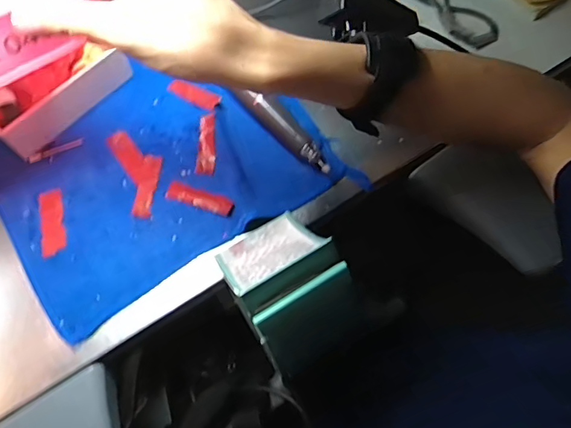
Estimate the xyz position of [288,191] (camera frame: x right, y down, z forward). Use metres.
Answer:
(0.003, -0.020, 0.405)

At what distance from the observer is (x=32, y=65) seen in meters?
0.287

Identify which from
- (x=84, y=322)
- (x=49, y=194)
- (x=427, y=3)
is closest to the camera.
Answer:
(x=84, y=322)

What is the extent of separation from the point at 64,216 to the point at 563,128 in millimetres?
405

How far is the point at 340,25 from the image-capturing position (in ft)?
1.078

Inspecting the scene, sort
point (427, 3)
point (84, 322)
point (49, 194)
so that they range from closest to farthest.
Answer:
point (84, 322) → point (49, 194) → point (427, 3)

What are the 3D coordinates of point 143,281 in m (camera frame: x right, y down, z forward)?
(-0.116, 0.055, 0.378)

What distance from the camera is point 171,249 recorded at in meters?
0.389

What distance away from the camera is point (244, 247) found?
1.258ft

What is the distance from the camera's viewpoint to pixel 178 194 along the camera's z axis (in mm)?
405

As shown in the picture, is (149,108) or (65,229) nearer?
(65,229)

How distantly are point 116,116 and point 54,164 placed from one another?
0.072 meters

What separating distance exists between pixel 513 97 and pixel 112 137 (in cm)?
33.7

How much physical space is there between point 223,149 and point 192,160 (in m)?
0.029

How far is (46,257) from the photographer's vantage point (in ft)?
1.262

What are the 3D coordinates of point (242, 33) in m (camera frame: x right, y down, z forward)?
(-0.024, -0.103, 0.264)

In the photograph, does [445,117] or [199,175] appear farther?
[199,175]

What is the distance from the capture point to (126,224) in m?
0.396

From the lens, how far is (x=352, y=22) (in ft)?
1.053

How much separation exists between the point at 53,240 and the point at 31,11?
0.197 metres

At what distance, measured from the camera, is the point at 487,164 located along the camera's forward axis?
0.383 m

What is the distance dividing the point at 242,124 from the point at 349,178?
0.112 metres

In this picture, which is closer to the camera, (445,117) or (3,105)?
(445,117)
